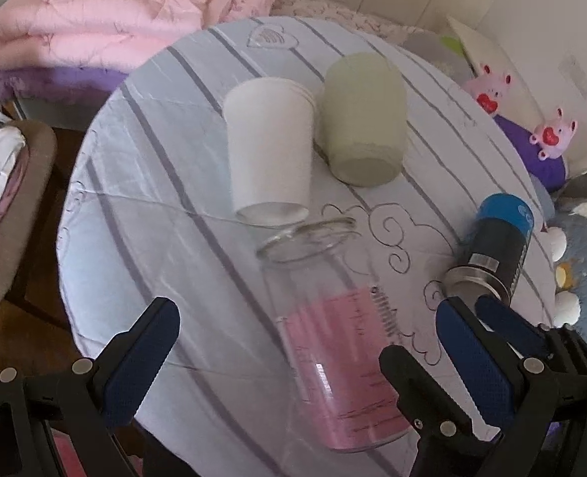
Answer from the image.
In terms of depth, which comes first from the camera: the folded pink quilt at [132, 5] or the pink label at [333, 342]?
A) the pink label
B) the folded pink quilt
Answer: A)
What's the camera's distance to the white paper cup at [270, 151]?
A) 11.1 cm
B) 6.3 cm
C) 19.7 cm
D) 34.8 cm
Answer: C)
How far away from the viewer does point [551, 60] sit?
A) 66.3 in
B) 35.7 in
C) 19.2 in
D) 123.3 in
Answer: B)
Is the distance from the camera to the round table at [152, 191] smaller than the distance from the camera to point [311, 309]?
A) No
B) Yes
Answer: A)
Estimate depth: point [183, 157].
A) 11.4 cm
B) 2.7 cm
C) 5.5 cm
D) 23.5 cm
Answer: D)
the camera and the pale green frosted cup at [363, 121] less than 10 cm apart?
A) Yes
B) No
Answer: B)
